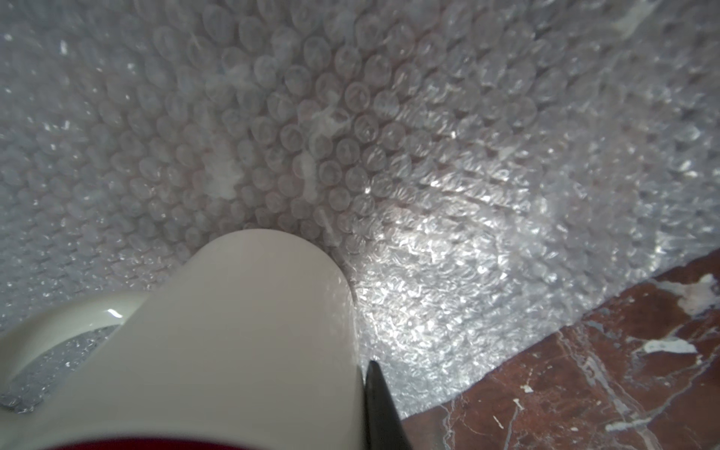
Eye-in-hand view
Depth to point <354, 36>, please. Report lengths in cm.
8.7 cm, roughly.
Which object lies further away from the lens, point <558, 291> or point <547, 88>?
Point <558, 291> is the more distant one.
Point <526, 269> further away than point <495, 388>? Yes or no?
no
